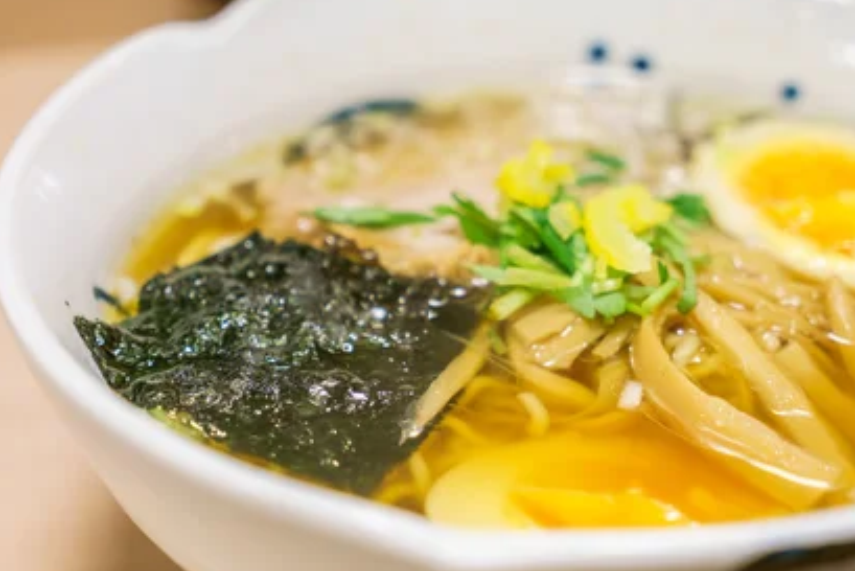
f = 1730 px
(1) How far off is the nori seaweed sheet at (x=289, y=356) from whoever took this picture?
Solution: Close to 11 in.
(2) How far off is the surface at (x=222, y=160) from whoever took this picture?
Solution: Close to 13 in.
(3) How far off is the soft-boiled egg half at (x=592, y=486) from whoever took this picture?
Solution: Close to 10 in.
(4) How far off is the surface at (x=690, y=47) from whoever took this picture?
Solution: Close to 14 in.
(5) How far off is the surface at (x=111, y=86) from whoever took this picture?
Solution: Close to 12 in.
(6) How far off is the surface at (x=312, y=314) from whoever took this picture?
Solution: Close to 11 in.
